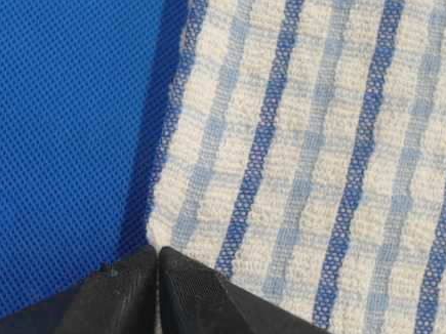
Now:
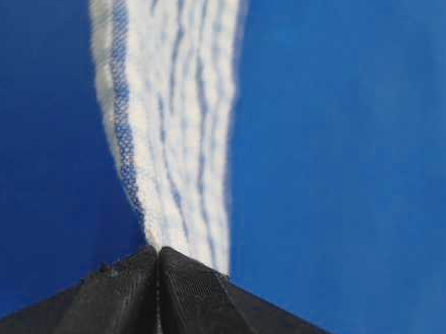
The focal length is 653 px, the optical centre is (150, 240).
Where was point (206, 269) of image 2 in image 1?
on the gripper
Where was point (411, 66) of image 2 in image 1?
out of view
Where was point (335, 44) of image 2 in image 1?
out of view
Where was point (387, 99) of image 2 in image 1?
out of view
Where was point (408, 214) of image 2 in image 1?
out of view
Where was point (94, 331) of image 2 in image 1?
on the gripper
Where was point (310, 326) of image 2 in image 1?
on the gripper
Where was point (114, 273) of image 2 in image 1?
on the gripper
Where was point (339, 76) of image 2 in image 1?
out of view
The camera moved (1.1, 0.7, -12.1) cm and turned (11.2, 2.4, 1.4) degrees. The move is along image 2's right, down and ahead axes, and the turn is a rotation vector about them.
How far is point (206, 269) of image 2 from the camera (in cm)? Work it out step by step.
Same point in image 1: it moves with the camera, so can't triangulate
Depth by eye ≈ 14.2 cm
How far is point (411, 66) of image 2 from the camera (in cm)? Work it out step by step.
Same point in image 1: out of view, so can't triangulate
Depth by eye ≈ 34.2 cm
